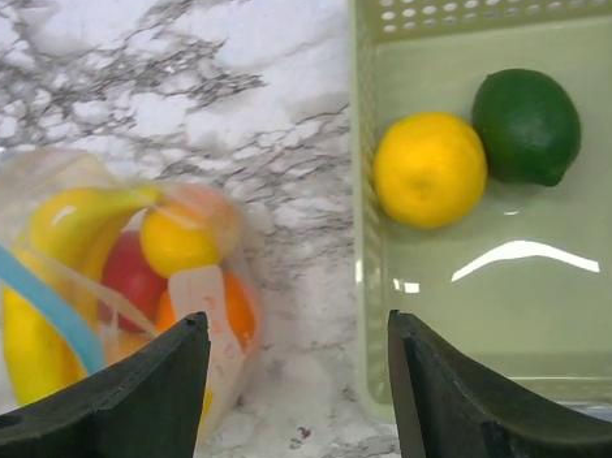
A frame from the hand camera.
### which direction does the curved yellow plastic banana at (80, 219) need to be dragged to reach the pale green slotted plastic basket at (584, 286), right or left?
right

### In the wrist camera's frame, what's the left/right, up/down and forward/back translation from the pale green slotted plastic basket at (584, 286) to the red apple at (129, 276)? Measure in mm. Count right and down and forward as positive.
-318, -8, -5

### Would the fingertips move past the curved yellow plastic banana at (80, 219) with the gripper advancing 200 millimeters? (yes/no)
Yes

